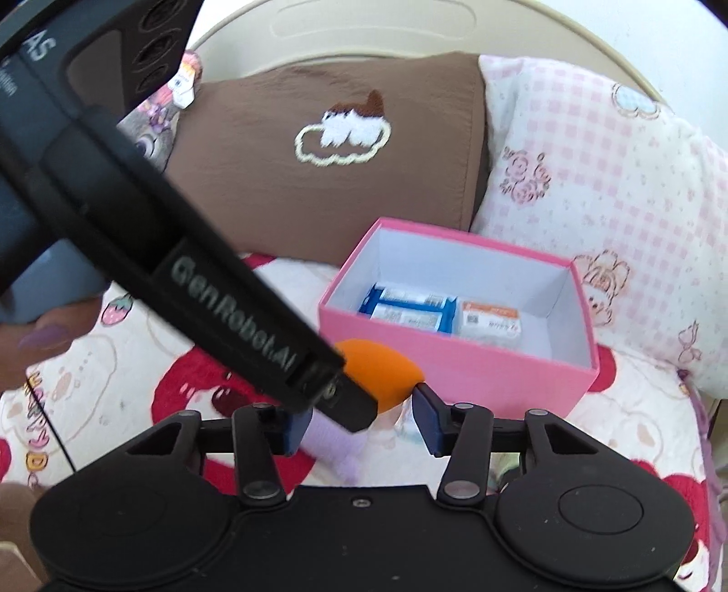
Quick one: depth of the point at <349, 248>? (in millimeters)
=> approximately 517 millimeters
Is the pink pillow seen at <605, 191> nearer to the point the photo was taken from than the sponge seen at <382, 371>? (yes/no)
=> no
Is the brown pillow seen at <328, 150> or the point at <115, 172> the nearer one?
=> the point at <115, 172>
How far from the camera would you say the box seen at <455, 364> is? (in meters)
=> approximately 0.310 meters
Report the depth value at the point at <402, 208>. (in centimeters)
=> approximately 45.4 centimeters
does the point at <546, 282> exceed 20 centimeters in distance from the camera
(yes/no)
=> yes
